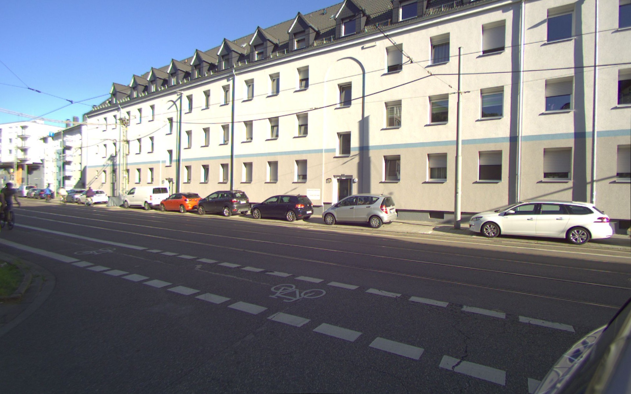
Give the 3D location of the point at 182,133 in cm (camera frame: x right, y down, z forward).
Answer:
(-1182, -527, 3003)

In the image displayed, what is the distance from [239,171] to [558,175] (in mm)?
20094

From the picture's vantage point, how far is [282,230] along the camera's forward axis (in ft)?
42.6

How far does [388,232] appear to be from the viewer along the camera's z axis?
44.6ft

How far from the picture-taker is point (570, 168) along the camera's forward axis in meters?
14.7

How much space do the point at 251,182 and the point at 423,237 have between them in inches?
625

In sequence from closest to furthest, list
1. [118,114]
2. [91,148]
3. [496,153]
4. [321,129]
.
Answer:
[496,153] < [321,129] < [118,114] < [91,148]

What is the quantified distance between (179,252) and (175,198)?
59.0ft

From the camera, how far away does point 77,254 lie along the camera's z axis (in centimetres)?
801

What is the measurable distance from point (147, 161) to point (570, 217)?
34363 millimetres

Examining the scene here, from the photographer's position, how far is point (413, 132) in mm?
18200

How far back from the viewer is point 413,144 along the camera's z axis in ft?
59.7

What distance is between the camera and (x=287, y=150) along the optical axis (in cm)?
2311

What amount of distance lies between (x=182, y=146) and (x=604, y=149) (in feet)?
96.0

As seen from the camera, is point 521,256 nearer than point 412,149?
Yes

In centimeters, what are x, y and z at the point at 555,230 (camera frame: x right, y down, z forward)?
(885, 129, 1184)

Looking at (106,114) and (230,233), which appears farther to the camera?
(106,114)

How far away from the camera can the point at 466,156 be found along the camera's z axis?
1673 centimetres

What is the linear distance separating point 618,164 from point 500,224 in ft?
19.6

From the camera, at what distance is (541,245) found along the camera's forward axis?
10.4 metres

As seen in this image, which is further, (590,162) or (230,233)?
(590,162)

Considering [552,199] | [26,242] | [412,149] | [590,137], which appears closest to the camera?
[26,242]

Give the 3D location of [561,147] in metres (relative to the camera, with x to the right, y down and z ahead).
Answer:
(11.47, -2.00, 14.92)
